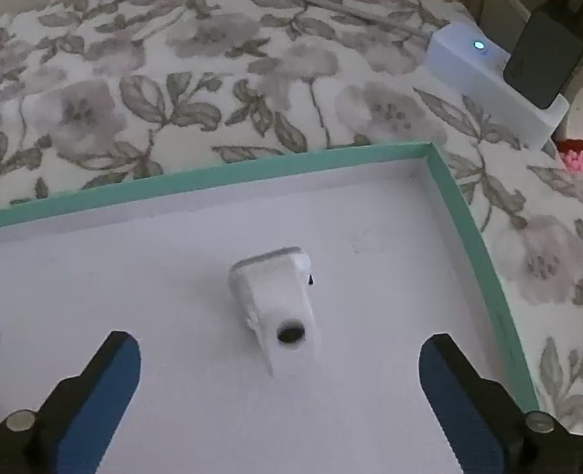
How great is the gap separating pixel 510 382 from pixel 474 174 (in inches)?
5.19

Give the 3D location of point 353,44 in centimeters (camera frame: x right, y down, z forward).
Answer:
(5.0, -15.0, 29.8)

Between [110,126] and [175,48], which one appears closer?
[110,126]

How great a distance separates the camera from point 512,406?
0.073 m

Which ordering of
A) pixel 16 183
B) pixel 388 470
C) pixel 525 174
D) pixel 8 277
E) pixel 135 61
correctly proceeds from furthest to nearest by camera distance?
pixel 135 61 → pixel 525 174 → pixel 16 183 → pixel 8 277 → pixel 388 470

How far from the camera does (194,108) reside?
0.847 ft

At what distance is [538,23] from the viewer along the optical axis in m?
0.199

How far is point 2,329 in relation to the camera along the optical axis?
0.598ft

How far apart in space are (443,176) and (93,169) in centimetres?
20.9

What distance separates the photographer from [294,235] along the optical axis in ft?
0.711

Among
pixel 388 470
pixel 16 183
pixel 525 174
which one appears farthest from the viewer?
pixel 525 174

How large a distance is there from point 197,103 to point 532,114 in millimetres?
231

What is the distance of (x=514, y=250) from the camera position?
0.221 m

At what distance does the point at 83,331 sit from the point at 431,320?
17.5 cm

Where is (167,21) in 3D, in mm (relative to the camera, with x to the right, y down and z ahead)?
(-105, -184, 309)

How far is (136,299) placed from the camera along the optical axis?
19.7 cm

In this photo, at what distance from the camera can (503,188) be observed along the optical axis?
242mm

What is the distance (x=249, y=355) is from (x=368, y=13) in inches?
11.54

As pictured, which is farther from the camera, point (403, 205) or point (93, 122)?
point (93, 122)

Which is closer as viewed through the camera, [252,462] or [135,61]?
[252,462]

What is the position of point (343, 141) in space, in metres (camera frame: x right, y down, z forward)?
(0.032, -0.060, 0.252)

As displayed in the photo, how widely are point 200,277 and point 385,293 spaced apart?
0.093 metres

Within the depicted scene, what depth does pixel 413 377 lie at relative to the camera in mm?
184
